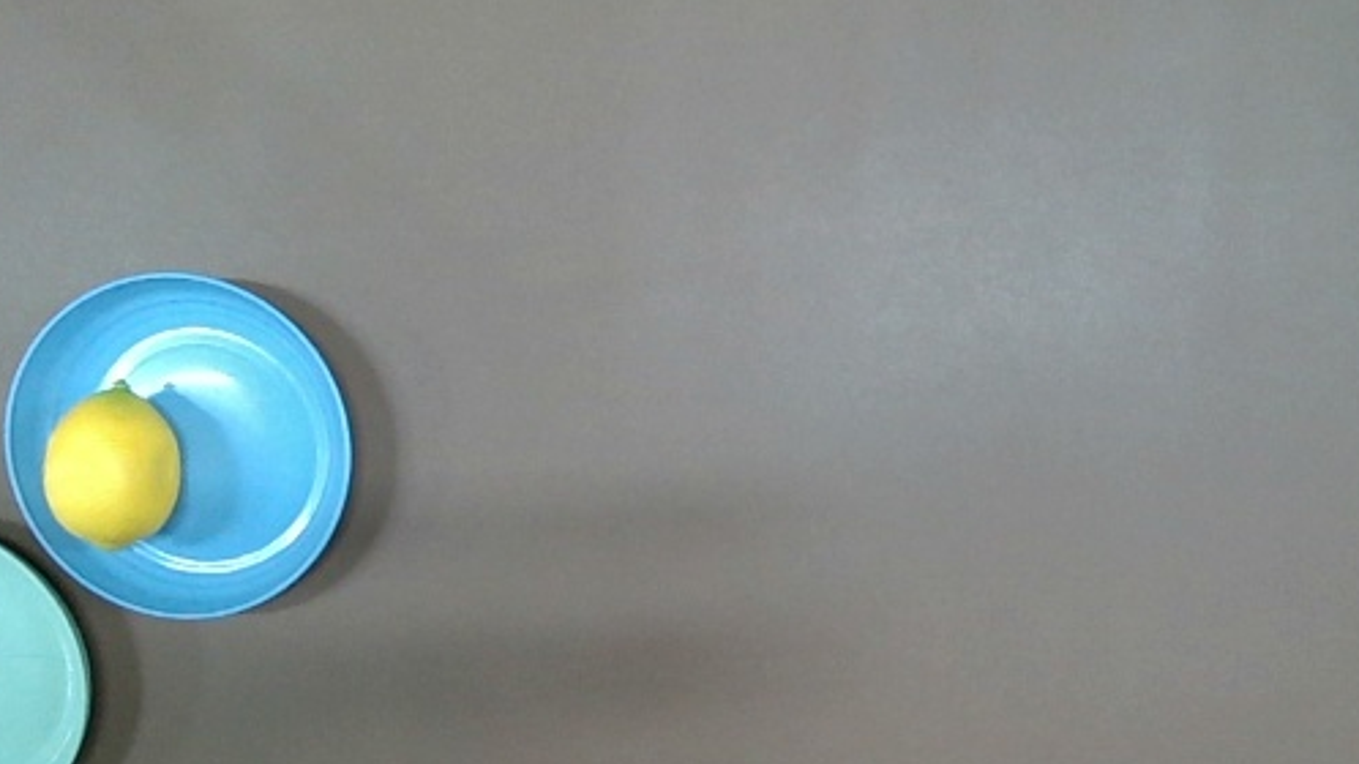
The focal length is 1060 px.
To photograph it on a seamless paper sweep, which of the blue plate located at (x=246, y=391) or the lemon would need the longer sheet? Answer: the blue plate
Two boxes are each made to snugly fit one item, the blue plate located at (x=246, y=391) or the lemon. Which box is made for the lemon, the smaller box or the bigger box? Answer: the smaller box
